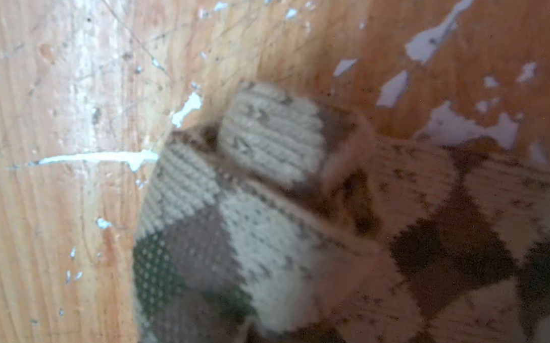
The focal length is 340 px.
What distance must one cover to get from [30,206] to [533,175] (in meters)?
0.14

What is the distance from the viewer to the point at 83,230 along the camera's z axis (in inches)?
3.95

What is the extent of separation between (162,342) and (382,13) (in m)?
0.08

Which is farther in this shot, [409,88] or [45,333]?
[45,333]

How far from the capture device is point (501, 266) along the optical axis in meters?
0.11

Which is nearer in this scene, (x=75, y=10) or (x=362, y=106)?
(x=75, y=10)

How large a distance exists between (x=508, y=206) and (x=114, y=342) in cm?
12.8

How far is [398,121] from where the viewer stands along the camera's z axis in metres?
0.10

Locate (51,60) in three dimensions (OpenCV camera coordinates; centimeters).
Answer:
(-5.9, -2.7, 7.7)

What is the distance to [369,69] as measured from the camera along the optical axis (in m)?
0.09

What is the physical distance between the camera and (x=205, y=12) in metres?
0.08

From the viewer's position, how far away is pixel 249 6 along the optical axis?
0.08m

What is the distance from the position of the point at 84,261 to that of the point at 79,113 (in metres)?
0.05

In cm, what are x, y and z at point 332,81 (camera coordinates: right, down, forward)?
(1.3, -2.2, 8.9)

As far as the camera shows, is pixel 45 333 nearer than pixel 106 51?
No

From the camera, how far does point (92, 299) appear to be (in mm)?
113

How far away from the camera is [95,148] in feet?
0.29

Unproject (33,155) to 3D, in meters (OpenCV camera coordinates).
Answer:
(-0.071, -0.004, 0.087)

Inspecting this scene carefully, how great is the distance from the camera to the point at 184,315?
0.07 metres

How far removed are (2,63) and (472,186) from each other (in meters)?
0.13

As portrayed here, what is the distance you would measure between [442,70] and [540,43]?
2.0cm
